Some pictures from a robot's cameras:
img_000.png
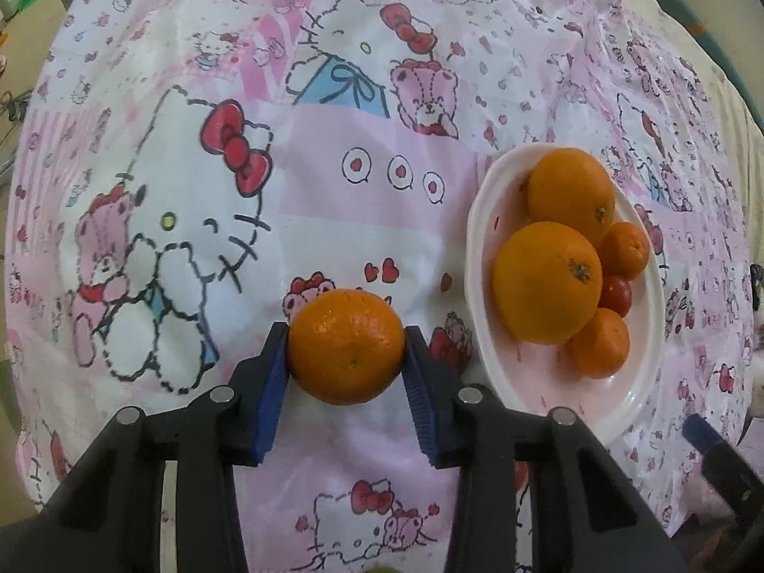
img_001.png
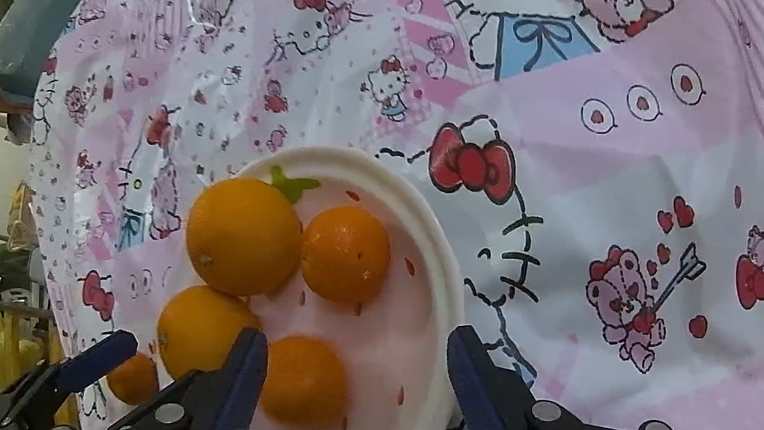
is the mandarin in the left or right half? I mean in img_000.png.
right

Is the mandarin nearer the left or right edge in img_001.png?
left

